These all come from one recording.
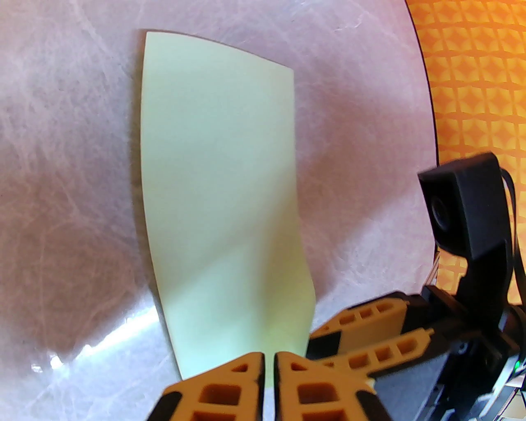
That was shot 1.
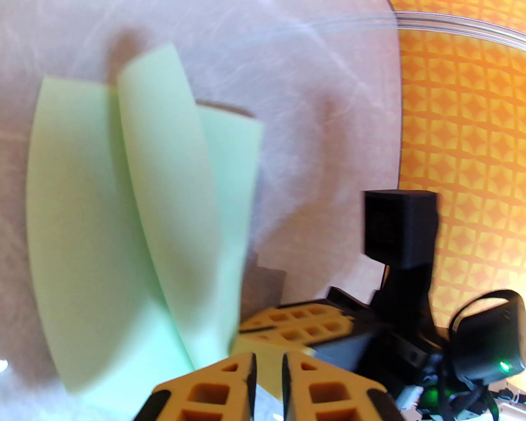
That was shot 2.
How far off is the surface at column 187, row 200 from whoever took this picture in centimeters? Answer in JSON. {"estimate_cm": 9.0}
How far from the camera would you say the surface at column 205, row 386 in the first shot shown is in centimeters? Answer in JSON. {"estimate_cm": 6.6}
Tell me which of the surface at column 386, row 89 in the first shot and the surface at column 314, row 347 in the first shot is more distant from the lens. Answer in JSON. {"estimate": "surface at column 386, row 89 in the first shot"}
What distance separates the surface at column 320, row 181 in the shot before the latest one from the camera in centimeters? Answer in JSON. {"estimate_cm": 18.7}
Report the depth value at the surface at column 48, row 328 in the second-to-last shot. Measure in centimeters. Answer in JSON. {"estimate_cm": 7.8}
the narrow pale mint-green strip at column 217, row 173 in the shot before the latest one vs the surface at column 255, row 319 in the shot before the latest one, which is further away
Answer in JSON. {"estimate": "surface at column 255, row 319 in the shot before the latest one"}
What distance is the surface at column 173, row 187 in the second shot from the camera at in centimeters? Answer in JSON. {"estimate_cm": 8.5}
